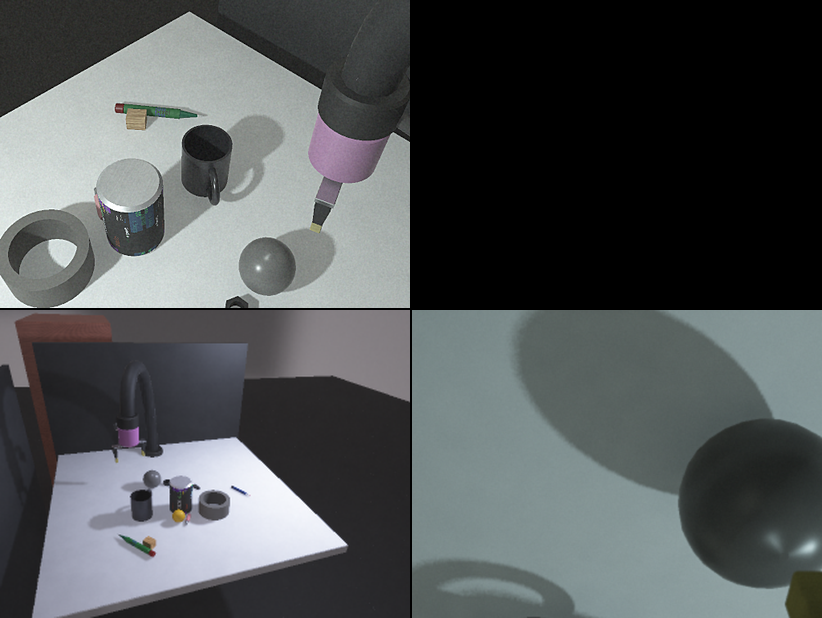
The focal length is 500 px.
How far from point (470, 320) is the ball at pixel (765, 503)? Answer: Roughly 130 millimetres
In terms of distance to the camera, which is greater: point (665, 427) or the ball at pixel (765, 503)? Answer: Point (665, 427)
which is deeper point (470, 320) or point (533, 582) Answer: Point (533, 582)
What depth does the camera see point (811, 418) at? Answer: Roughly 215 millimetres
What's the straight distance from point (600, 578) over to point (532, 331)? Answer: Roughly 128 millimetres
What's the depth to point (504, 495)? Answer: Roughly 237 millimetres
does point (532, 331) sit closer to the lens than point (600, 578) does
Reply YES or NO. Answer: YES
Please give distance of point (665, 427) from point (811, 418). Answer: Roughly 63 millimetres
